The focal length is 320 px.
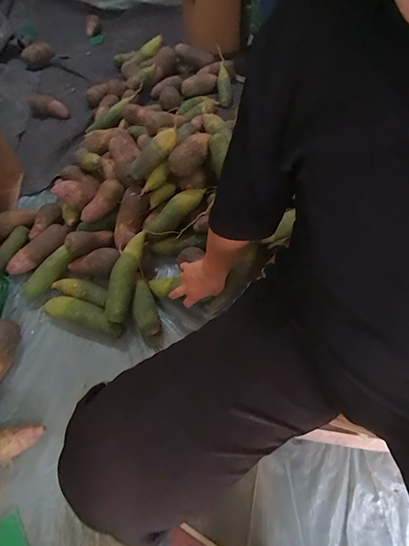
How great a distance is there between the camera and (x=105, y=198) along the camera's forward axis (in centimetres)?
86.8

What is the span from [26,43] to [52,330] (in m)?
1.512

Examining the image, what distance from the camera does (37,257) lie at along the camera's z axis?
86.8 centimetres

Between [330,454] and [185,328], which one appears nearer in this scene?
[330,454]

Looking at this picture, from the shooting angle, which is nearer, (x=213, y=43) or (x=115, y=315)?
(x=115, y=315)

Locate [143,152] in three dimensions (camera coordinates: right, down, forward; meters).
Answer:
(-0.152, -0.301, 0.808)

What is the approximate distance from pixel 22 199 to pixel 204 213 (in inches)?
24.11

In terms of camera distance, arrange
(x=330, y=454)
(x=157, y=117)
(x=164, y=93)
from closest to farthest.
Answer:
(x=330, y=454)
(x=157, y=117)
(x=164, y=93)

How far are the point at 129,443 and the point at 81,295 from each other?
543 millimetres

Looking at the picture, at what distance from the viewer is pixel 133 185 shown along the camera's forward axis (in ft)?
2.822

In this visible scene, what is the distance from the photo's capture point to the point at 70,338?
775mm

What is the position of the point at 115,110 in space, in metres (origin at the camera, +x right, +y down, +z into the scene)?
(-0.328, -0.599, 1.199)

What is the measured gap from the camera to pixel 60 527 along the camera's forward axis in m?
0.569

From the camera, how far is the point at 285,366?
363 mm

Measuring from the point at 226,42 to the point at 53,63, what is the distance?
84.2 centimetres

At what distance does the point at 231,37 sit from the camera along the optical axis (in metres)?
1.628

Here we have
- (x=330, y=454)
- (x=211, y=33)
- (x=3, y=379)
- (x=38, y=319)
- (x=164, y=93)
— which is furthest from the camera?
(x=211, y=33)

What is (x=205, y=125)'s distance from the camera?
0.967m

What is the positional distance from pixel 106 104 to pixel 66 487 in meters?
1.296

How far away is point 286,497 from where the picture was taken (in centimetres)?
59.3

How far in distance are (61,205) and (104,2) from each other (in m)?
1.349

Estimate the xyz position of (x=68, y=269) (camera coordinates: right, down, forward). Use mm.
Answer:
(-357, -8, 850)
